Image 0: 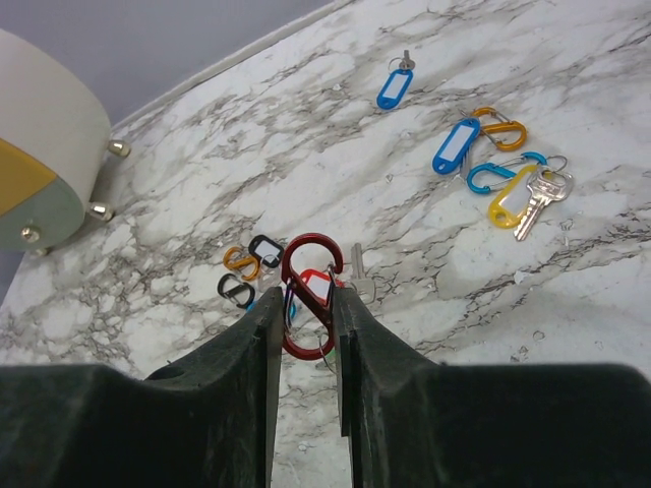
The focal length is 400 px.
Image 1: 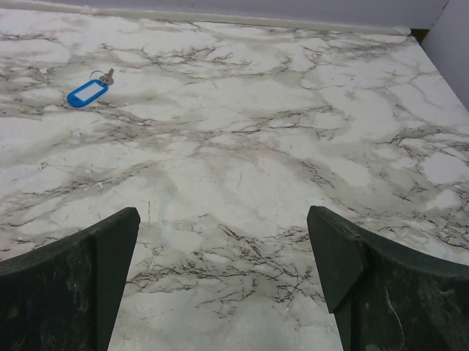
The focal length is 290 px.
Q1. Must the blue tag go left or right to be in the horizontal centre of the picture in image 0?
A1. left

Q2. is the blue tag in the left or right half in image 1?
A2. left

